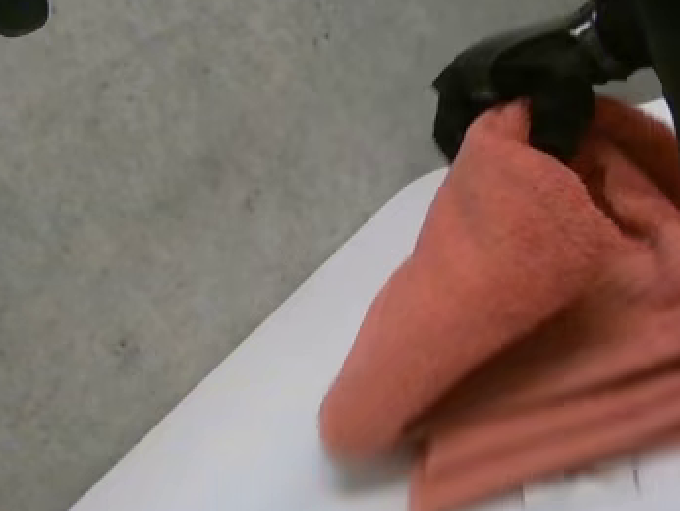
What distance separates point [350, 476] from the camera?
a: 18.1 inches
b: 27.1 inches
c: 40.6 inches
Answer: a
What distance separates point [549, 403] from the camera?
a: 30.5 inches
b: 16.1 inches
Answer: b
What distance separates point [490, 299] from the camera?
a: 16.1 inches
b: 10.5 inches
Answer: a
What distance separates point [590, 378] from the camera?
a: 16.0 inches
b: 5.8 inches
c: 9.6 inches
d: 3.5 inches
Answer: a
